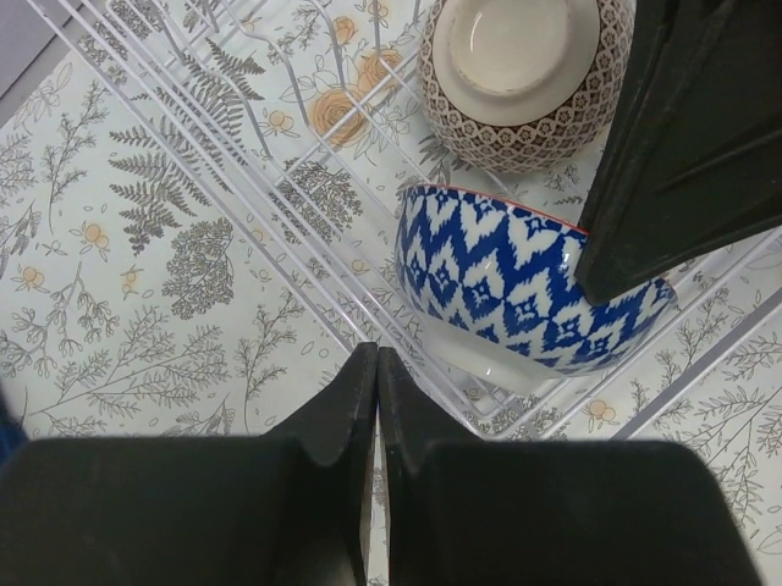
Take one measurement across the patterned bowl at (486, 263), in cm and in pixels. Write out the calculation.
Physical size ≈ 9.5 cm
Opposite edges: (395, 245), (633, 348)
Size in pixels = √((633 - 395)² + (348 - 245)²) = 259 px
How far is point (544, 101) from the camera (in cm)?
21.7
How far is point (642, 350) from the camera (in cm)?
28.9
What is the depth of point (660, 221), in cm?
13.4
